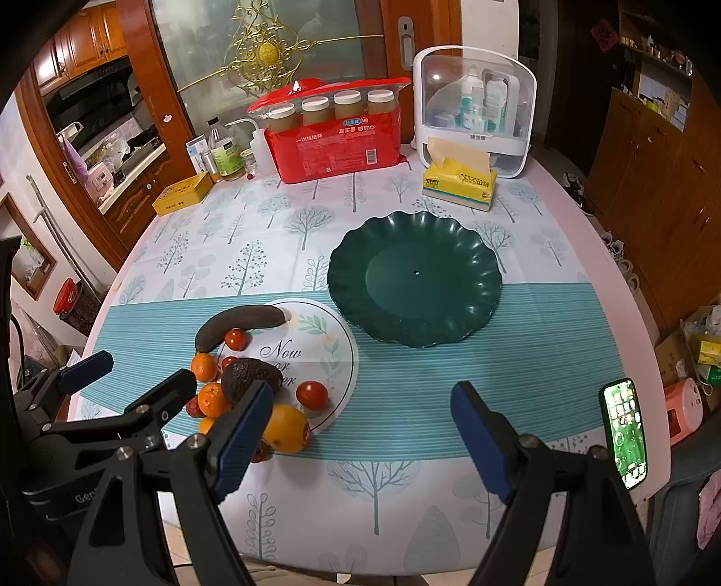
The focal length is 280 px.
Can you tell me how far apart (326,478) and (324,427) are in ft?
0.192

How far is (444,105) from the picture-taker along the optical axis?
44.4 cm

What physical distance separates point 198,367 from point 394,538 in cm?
30.7

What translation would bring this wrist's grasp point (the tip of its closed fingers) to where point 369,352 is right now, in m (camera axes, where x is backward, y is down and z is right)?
(-0.201, 0.015, 0.008)

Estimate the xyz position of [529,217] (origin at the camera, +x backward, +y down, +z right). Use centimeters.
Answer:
(-44.1, -18.1, 32.5)

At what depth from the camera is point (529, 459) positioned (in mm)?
67

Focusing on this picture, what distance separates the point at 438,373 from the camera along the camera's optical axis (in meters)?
0.306

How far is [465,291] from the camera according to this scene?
0.351 m

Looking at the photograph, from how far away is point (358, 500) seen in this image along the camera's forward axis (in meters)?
0.236

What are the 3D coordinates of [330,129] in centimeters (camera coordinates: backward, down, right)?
(-46.6, -36.4, -6.3)

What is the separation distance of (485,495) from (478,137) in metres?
0.592

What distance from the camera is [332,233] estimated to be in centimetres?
45.9

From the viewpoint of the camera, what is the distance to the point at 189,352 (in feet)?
1.170

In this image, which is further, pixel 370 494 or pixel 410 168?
pixel 410 168

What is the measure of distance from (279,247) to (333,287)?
0.528 feet

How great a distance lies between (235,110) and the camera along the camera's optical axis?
1.890 feet

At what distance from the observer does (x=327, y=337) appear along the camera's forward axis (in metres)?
0.348

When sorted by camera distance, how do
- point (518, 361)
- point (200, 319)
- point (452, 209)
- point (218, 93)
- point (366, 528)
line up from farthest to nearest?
1. point (218, 93)
2. point (452, 209)
3. point (200, 319)
4. point (518, 361)
5. point (366, 528)

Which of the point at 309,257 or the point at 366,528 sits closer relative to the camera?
the point at 366,528

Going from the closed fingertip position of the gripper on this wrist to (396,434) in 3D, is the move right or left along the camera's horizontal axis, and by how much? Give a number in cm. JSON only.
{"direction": "right", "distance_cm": 3.6}

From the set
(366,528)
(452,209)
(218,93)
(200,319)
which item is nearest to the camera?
(366,528)

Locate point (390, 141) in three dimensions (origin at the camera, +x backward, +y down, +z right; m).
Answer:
(-0.516, -0.366, 0.062)

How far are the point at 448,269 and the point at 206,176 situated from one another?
699 mm

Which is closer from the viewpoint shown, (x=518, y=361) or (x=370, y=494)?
(x=370, y=494)

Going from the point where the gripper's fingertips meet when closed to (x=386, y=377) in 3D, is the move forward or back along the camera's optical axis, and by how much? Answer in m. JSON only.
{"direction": "forward", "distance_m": 0.182}

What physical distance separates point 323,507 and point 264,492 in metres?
0.070

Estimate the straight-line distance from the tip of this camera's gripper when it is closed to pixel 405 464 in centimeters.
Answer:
18.1
